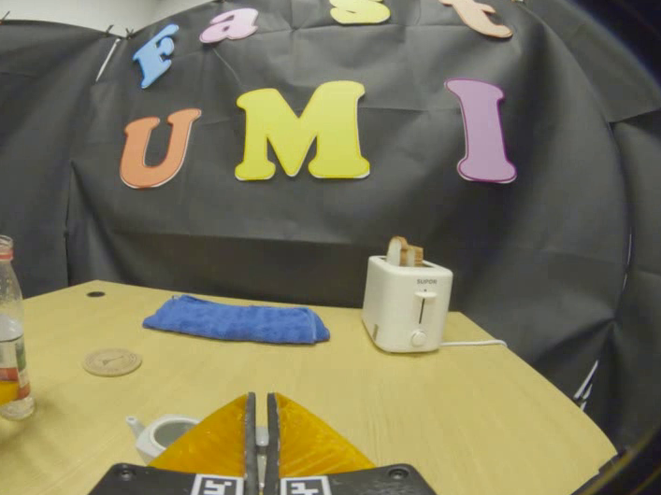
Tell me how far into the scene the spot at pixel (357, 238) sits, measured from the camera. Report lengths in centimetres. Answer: The estimated depth of the spot at pixel (357, 238) from the camera is 69.9 cm.
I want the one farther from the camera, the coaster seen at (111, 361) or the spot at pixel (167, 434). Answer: Between the coaster seen at (111, 361) and the spot at pixel (167, 434), the greater distance from the camera belongs to the coaster seen at (111, 361).
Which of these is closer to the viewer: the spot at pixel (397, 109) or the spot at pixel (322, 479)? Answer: Between the spot at pixel (322, 479) and the spot at pixel (397, 109), the nearer to the camera turns out to be the spot at pixel (322, 479).
